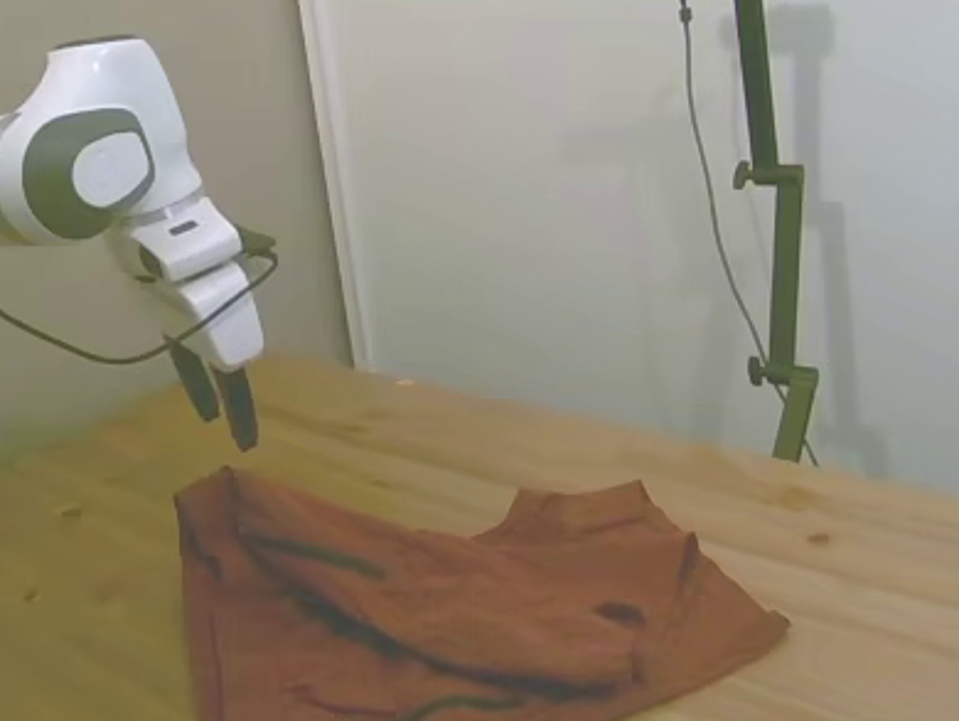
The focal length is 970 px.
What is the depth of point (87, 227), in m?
0.655
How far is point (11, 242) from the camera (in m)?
0.674
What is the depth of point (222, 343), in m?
0.716
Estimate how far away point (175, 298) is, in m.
0.769
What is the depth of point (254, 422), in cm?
80.9
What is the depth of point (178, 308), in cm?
76.6
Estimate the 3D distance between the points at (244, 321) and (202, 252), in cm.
6.1
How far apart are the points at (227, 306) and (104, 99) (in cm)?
17.2
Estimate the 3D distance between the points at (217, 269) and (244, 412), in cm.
14.1
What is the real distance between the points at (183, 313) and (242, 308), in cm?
6.4
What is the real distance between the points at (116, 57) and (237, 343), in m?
0.225
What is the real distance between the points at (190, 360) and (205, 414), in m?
0.054
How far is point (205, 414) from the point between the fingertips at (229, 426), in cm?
3.4
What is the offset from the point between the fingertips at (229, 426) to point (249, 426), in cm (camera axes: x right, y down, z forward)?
2.3, -0.7, -3.8
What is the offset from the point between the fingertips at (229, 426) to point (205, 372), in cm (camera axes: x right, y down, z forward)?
-2.4, -4.5, 1.3
